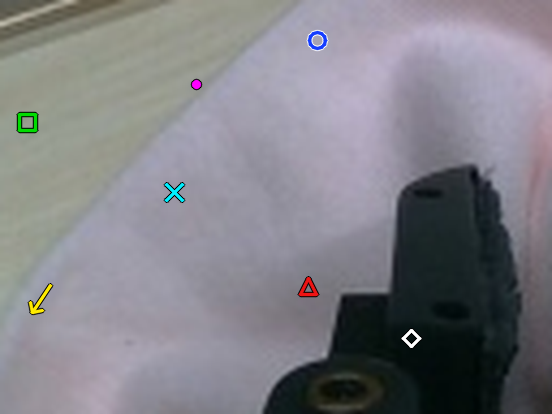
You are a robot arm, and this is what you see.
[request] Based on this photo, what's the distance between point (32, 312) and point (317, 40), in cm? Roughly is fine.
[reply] 5
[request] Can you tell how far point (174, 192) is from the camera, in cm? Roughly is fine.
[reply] 14
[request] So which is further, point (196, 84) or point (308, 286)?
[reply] point (196, 84)
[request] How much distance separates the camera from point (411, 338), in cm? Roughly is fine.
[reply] 7
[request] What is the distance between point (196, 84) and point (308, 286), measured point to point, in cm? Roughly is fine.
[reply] 5
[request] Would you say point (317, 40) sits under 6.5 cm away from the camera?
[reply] Nope.
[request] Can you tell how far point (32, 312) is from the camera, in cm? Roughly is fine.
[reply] 13
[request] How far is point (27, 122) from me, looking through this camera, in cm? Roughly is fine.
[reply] 17
